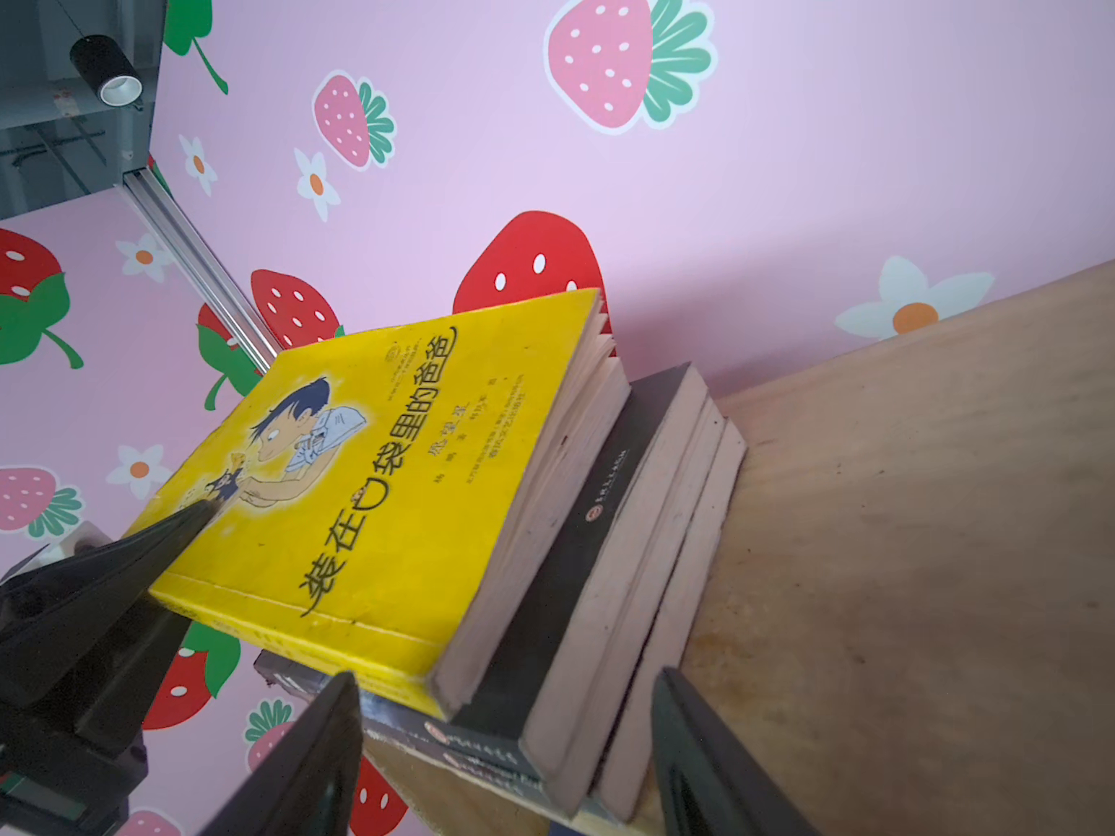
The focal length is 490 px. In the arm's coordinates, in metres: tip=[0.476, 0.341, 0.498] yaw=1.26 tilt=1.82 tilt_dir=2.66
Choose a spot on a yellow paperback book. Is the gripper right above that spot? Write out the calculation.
Yellow paperback book: pixel (393, 481)
Spot straight below the gripper: below the picture
Offset right in the picture ≈ -0.017 m
Offset up in the picture ≈ 0.061 m
Picture right, in the arm's axes = (cos(yaw), sin(yaw)) = (cos(1.26), sin(1.26)) = (0.306, 0.952)
Picture up, in the arm's axes = (-sin(yaw), cos(yaw)) = (-0.952, 0.306)
Move = offset right × picture right + offset up × picture up = -0.017 × (0.306, 0.952) + 0.061 × (-0.952, 0.306) = (-0.063, 0.002) m
Goal = tip + move = (0.476, 0.341) + (-0.063, 0.002) = (0.413, 0.343) m
Distance to move = √((-0.063)² + 0.002²) = 0.063 m
Lined up (within 0.02 m)? 0.063 ≥ 0.02, so no
